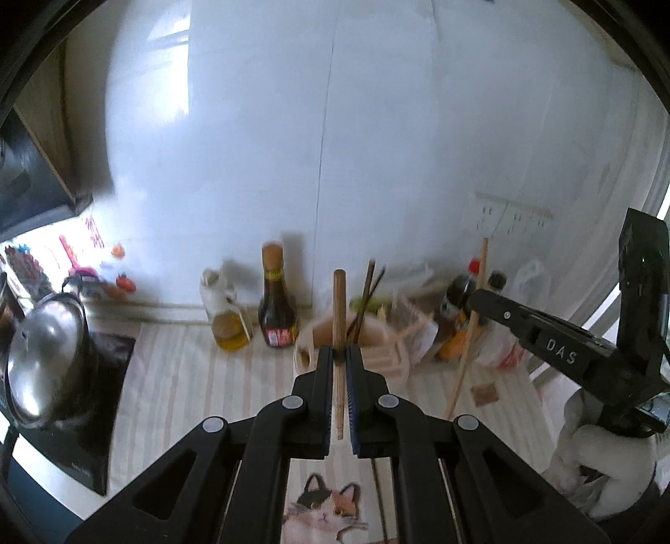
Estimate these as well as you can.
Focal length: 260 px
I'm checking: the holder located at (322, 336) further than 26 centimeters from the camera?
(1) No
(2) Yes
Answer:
(2)
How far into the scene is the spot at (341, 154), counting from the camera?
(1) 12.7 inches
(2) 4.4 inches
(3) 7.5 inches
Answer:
(1)
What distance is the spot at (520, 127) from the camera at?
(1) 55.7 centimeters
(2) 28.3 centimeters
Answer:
(2)
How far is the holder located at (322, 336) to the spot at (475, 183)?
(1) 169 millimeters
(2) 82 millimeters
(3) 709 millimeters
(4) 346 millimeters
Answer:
(4)
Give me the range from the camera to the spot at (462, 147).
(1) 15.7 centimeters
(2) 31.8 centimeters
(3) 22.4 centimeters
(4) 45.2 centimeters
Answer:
(2)
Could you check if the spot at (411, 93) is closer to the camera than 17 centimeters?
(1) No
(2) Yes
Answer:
(1)
